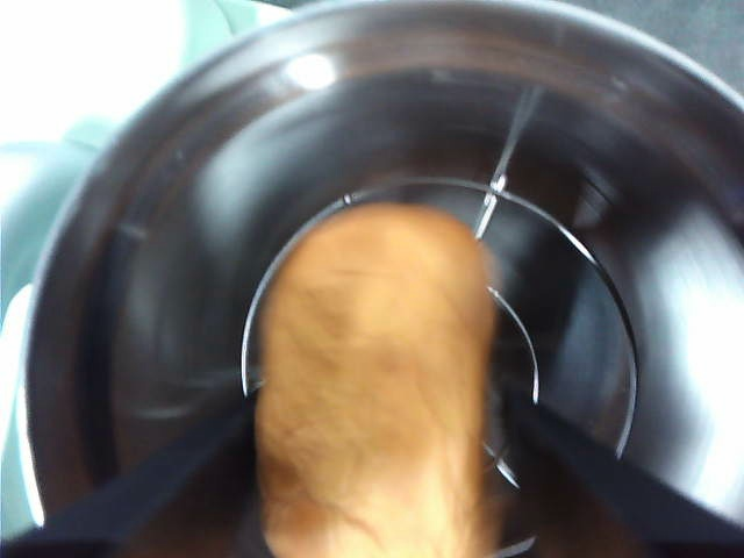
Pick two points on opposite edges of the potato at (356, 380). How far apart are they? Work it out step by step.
True span ~ 4.3 cm
Endpoints: (263, 380), (489, 380)
Span in the image = 489 - 263 = 226 px
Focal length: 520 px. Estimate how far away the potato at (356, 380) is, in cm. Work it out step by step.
Depth = focal length * true span / span in the image = 520 * 4.3 / 226 = 9.9 cm
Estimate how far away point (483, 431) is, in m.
0.097
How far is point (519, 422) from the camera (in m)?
0.104
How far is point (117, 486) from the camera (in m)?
0.080
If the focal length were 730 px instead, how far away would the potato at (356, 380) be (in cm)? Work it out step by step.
Depth = focal length * true span / span in the image = 730 * 4.3 / 226 = 13.9 cm
